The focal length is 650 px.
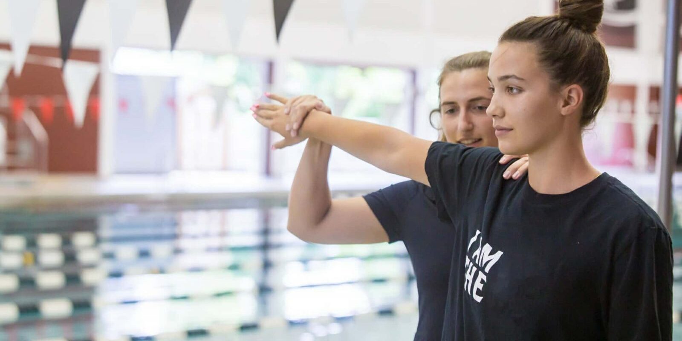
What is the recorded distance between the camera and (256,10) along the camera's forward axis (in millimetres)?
8961

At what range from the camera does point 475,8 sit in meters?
9.85

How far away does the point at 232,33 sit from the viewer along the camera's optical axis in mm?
1879

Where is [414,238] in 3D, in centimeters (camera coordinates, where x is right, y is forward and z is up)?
(13, 116, -12)

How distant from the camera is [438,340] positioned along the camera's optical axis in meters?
1.08

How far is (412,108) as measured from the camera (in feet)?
34.0

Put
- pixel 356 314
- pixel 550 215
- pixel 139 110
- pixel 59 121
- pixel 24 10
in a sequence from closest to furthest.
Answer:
pixel 550 215 < pixel 24 10 < pixel 356 314 < pixel 59 121 < pixel 139 110

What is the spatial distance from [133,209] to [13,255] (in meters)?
1.99

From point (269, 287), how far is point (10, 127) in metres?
5.73

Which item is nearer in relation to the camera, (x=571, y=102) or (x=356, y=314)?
(x=571, y=102)

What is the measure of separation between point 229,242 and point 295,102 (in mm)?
4086

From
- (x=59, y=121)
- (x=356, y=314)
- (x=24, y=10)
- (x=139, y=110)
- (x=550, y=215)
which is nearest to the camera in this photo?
(x=550, y=215)

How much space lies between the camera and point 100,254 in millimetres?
4570

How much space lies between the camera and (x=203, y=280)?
3.96 metres

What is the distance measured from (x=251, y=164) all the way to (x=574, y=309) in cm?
1052

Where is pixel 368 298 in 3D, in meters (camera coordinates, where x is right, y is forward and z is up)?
(0.16, 3.69, -0.73)

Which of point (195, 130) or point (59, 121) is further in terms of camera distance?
point (195, 130)

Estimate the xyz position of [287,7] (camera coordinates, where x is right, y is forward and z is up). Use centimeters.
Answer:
(-13, 163, 41)

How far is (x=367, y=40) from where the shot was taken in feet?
31.3

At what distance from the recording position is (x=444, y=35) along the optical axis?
31.9ft

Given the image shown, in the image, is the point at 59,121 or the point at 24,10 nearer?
the point at 24,10

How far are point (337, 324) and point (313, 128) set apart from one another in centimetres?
214

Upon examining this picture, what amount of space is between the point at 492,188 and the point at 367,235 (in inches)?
17.2
